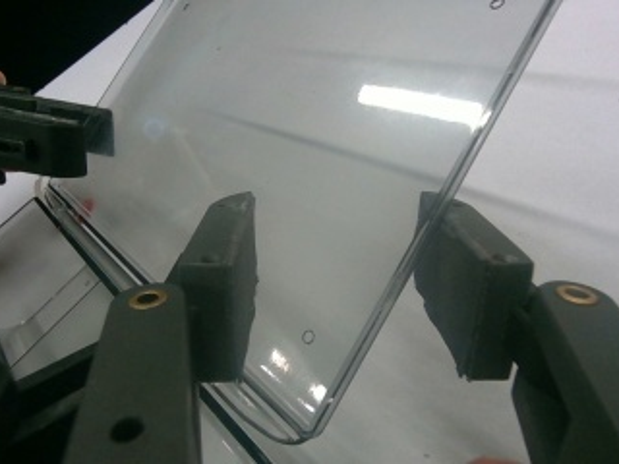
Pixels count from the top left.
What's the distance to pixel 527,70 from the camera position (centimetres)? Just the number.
19
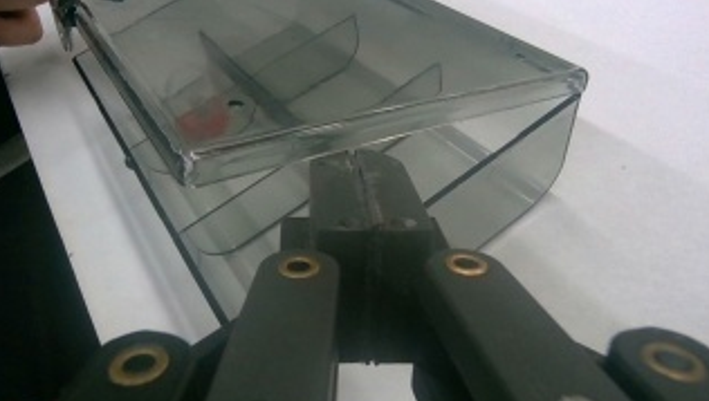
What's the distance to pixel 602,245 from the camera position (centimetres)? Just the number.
16
